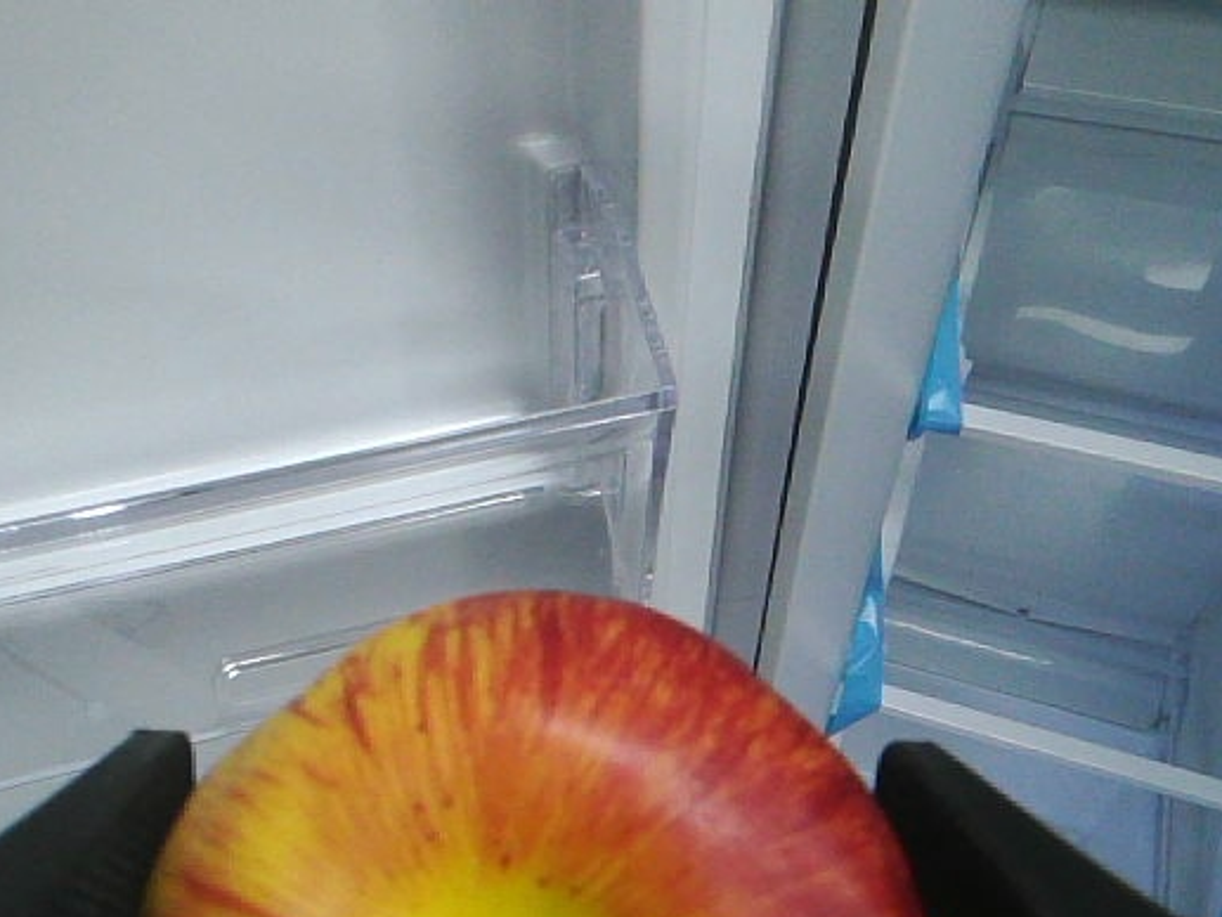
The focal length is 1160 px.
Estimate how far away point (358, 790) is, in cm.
9.2
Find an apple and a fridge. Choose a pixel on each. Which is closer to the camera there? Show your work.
Apple: at (540, 875), depth: about 8.9 cm
Fridge: at (230, 336), depth: about 29.3 cm
Depths: 8.9 < 29.3
Answer: apple
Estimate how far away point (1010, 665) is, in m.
1.166
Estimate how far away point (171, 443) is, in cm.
31.2
